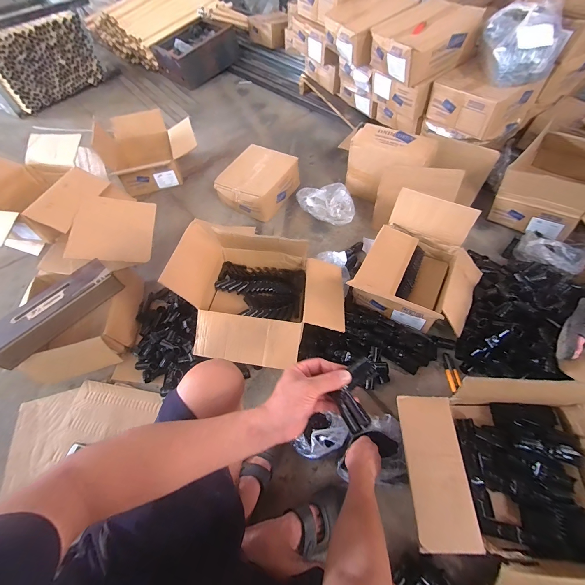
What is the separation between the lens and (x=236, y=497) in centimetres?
54.3

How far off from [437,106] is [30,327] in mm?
1680

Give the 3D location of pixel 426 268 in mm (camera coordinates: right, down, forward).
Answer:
(492, -90, 1017)

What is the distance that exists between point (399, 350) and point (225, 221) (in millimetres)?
909

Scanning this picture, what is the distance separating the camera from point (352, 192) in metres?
1.28

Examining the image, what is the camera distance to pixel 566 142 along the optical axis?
1.15m

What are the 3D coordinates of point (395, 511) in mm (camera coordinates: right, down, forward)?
(269, 569, 722)

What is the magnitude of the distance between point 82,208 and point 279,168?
792 mm

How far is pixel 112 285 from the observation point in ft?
3.14

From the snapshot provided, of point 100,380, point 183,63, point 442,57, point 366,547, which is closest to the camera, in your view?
point 366,547

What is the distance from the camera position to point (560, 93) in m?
1.27

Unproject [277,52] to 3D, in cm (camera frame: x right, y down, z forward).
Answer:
(-11.7, -181.9, 210.6)

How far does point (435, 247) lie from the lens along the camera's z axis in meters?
1.03

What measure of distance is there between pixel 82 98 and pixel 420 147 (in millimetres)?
2472

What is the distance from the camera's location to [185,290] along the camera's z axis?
800 millimetres

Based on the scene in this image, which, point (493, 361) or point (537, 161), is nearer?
point (493, 361)

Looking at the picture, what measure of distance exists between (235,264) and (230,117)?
1300 mm

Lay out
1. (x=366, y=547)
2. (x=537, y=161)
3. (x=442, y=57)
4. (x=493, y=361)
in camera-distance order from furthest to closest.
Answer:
(x=537, y=161)
(x=442, y=57)
(x=493, y=361)
(x=366, y=547)

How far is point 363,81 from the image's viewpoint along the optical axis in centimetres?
135.0

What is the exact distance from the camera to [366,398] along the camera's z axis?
0.84m

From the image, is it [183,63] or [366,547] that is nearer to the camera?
[366,547]

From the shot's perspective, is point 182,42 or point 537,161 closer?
point 537,161

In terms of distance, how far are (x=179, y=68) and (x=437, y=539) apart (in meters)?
2.73
